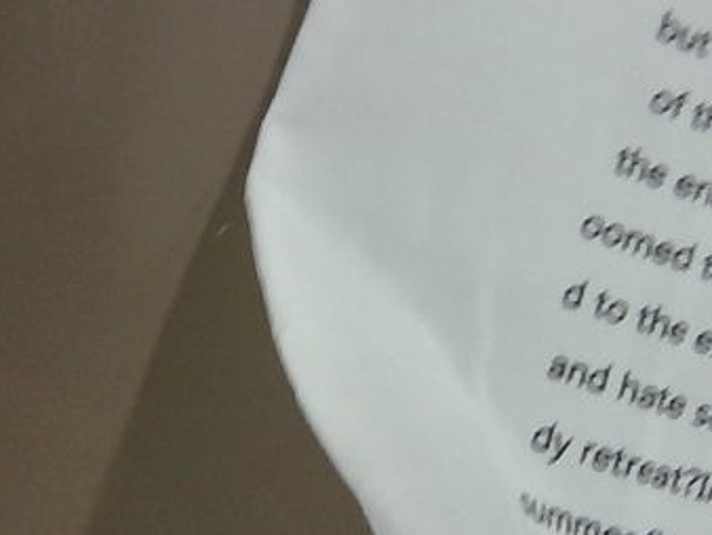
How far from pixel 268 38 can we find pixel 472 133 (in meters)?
0.066

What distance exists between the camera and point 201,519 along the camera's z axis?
285 millimetres

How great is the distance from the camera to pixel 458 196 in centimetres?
29.3

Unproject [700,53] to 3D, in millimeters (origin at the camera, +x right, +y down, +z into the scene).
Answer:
(108, -67, 304)

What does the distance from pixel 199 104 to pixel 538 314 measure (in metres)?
0.118

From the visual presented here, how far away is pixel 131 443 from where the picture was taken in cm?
28.3

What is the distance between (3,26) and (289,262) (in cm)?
10.3

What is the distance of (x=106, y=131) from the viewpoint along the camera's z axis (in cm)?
28.4

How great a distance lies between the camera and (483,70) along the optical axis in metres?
0.296

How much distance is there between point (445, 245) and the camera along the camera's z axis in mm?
292

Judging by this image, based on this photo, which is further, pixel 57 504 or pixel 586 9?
pixel 586 9

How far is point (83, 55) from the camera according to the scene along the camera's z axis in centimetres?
28.3

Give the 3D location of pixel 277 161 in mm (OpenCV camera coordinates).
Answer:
(-23, -31, 289)

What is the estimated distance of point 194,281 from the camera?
286 millimetres

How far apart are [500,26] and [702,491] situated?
6.09 inches

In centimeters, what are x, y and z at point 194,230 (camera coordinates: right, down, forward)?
(-4.6, -1.1, 28.7)

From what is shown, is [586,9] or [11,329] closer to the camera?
[11,329]

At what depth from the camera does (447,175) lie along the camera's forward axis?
0.293m

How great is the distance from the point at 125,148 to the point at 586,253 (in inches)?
5.50

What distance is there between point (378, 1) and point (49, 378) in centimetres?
14.5
